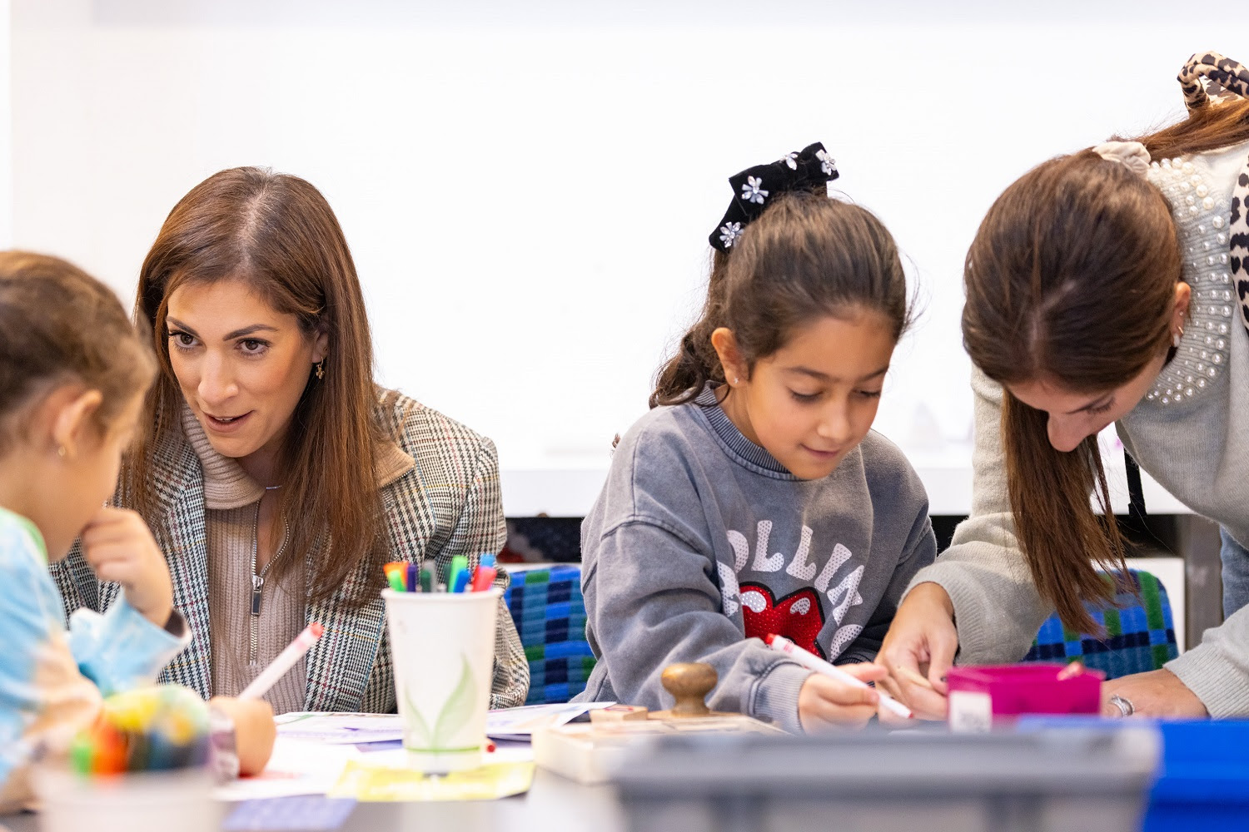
Question: What's the span of the white paper cup at column 442, row 674 along its longest direction?
A: 0.27 metres B: 0.13 metres C: 0.06 metres D: 0.56 metres
Answer: B

Question: Calculate the distance from the pink marker at column 832, row 671 to the white paper cup at column 442, row 674.
A: 0.67 metres B: 0.15 metres C: 0.31 metres
Answer: C

Question: Grasp planning: width of the pink marker at column 832, row 671?
Answer: 0.01 metres

Question: Before I do anything, I need to know how wide the white paper cup at column 442, row 674 is.
A: 0.05 metres B: 0.07 metres
Answer: B

Question: What's the camera depth reading for the pink marker at column 832, row 671?
A: 1.56 metres B: 0.92 metres
Answer: A

